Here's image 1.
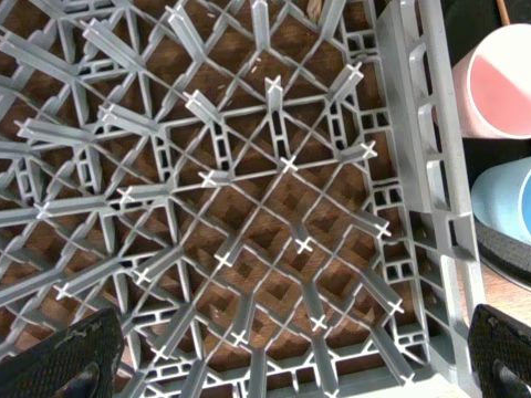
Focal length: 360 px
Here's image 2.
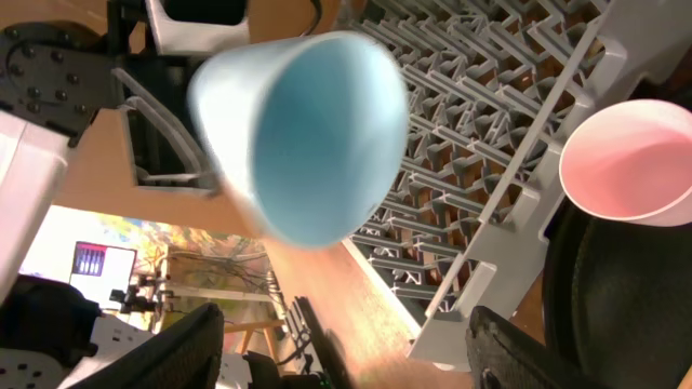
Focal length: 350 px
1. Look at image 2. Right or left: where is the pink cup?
Right.
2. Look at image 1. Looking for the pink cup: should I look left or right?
Right.
